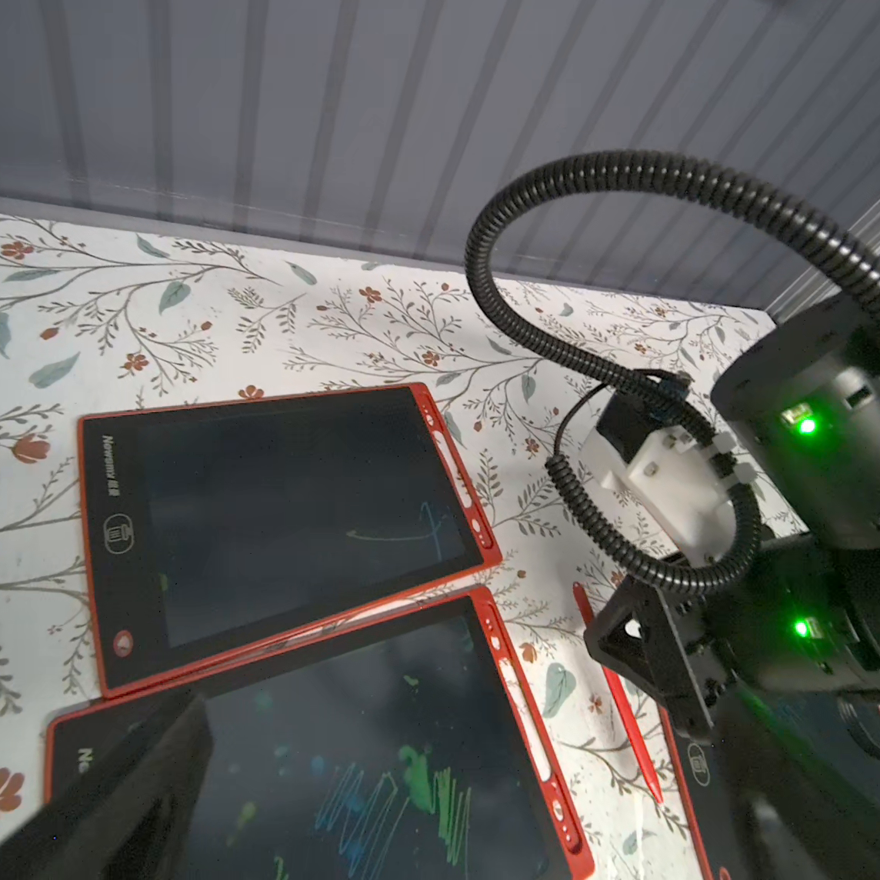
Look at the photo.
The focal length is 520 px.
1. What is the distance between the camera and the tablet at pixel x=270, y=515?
29.9 centimetres
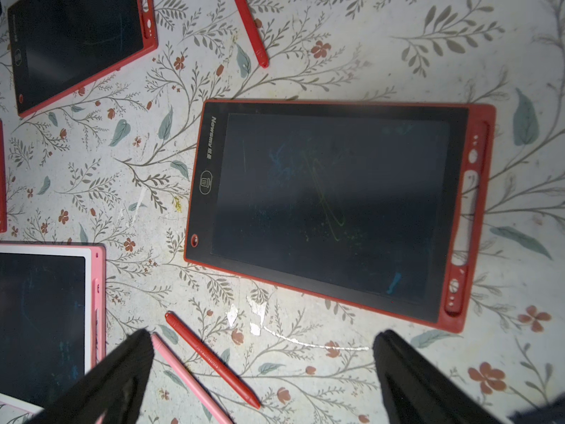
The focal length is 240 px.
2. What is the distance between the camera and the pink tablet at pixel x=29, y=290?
28.9 centimetres
